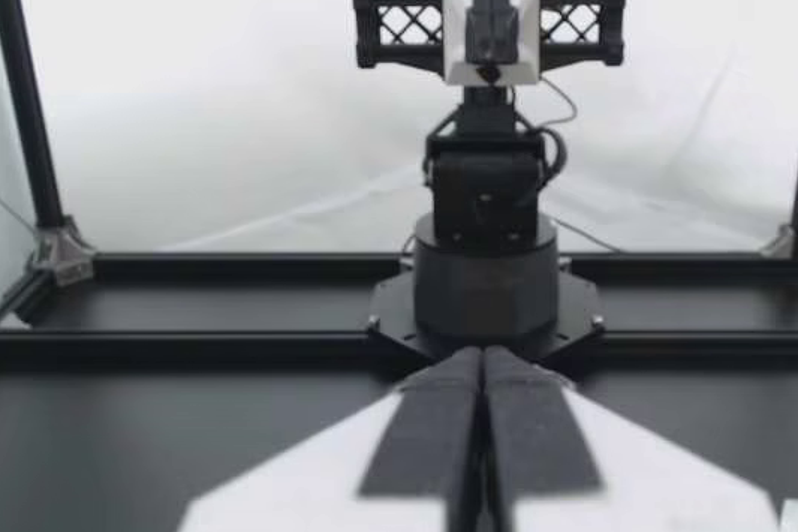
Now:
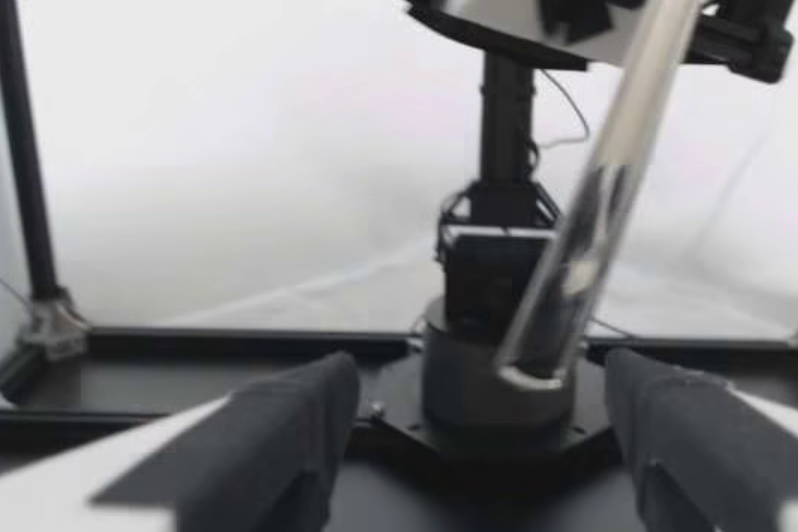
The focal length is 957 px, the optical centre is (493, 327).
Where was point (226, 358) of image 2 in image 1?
[228, 280]
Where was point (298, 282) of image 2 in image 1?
[293, 207]
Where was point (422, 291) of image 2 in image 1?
[411, 214]
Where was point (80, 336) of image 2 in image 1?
[86, 262]
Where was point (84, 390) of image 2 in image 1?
[95, 312]
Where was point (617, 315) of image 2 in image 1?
[602, 230]
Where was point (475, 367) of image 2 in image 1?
[463, 279]
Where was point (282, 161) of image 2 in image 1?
[273, 89]
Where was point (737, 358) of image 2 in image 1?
[713, 270]
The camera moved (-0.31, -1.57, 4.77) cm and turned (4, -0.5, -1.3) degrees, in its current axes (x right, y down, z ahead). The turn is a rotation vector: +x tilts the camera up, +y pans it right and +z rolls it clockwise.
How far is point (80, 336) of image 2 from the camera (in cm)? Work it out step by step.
Same point in image 1: (86, 262)
Lens distortion: small
Corrected for the turn = (86, 262) rotated by (-4, 0.5, 1.3) degrees = (98, 320)
Shift in x = 98 - 80 = 18 px
Pixels from centre = 98 - 493 = -395 px
Depth = (focal length · move right - pixels from centre · move ahead) / shift = (957 · (-0.31) - (-395) · 4.77) / 18 = (-296.67 - (-1884.15)) / 18 = 1587.48 / 18 = 88.2 cm
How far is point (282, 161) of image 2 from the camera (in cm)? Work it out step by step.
Same point in image 1: (273, 89)
Lens distortion: small
Corrected for the turn = (273, 89) rotated by (-4, 0.5, 1.3) degrees = (290, 155)
Shift in x = 290 - 282 = 8 px, too small to triangulate
Depth ≈ 94.5 cm
